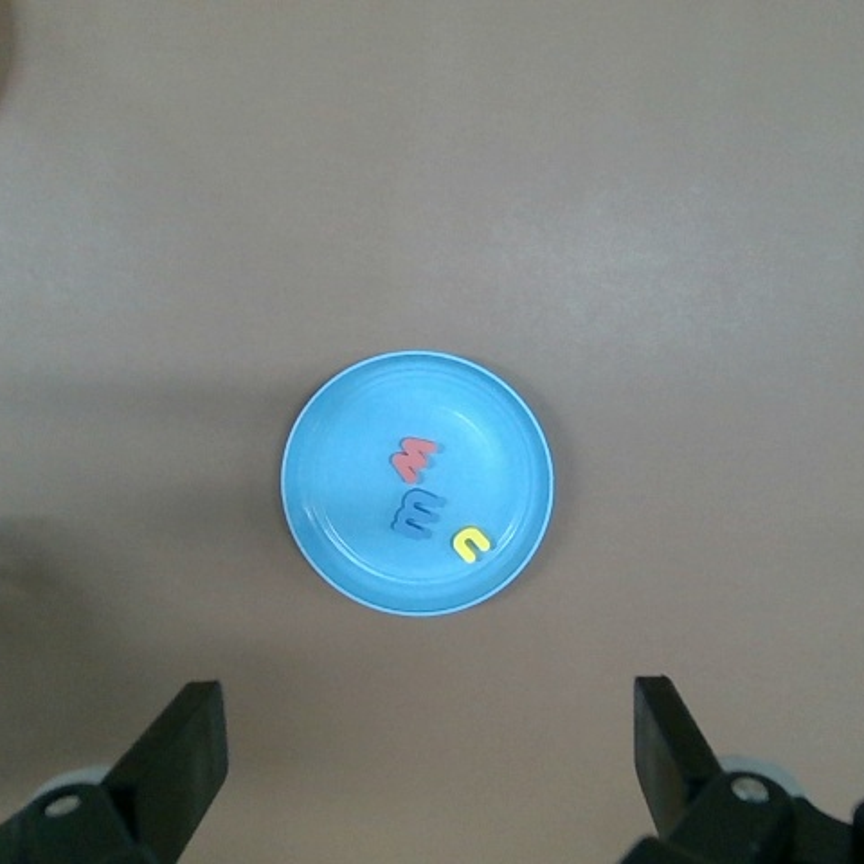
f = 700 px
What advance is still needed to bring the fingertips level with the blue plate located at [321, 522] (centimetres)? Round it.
approximately 36cm
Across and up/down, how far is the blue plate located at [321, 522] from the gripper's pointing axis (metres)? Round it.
0.10m to the left, 0.05m down
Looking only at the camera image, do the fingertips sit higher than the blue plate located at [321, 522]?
no
